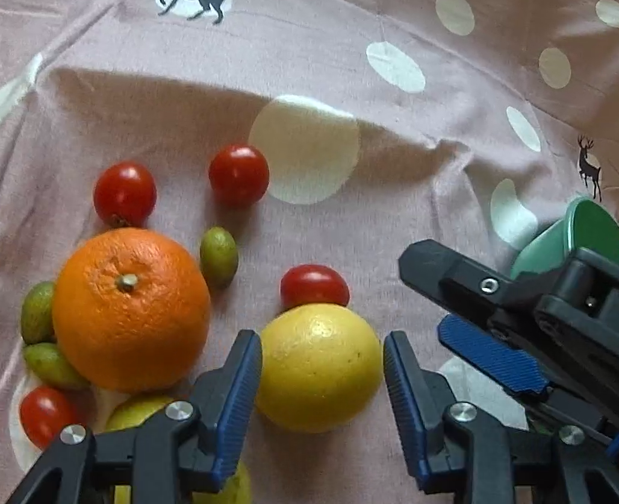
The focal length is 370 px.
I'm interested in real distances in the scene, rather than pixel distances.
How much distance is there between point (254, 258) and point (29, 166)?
123 mm

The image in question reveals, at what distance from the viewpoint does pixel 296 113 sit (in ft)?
0.651

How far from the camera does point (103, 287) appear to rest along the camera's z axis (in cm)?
10.6

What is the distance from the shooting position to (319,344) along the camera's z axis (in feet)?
0.407

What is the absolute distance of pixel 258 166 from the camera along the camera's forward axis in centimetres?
17.9

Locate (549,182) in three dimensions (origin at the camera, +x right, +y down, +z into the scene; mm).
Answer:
(274, -79, 354)

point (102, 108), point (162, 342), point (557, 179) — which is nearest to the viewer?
point (162, 342)

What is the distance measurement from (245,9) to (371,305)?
9.91 inches

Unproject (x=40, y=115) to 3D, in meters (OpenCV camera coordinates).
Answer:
(-0.133, -0.066, 0.137)

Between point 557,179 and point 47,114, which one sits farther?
point 557,179

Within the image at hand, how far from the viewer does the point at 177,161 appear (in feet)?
0.597

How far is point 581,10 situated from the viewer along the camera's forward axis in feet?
1.273

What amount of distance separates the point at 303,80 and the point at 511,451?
24.9 centimetres

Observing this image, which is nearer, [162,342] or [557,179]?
[162,342]

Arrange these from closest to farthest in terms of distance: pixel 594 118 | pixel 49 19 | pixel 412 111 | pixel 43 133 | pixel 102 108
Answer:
1. pixel 43 133
2. pixel 102 108
3. pixel 49 19
4. pixel 412 111
5. pixel 594 118

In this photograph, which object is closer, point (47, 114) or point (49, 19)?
point (47, 114)

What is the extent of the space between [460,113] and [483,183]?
108 millimetres

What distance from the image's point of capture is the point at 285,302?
6.63 inches

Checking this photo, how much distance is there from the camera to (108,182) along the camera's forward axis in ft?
0.476

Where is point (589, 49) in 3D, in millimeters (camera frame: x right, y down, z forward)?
(447, -329, 401)

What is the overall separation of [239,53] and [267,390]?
0.216 m

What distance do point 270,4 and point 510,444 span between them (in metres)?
0.341

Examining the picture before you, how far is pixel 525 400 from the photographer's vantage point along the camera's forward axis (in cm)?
12.5
